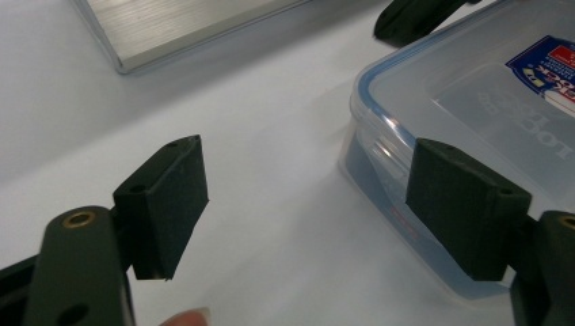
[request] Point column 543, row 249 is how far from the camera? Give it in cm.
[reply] 6.4 centimetres.
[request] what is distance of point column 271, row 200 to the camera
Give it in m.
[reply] 0.174 metres.
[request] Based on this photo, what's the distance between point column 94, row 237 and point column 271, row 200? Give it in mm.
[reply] 115 millimetres.
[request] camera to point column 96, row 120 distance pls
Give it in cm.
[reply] 19.6 centimetres.
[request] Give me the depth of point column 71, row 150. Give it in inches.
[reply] 7.2 inches.
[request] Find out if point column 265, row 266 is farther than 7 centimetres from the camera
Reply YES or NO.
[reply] YES.
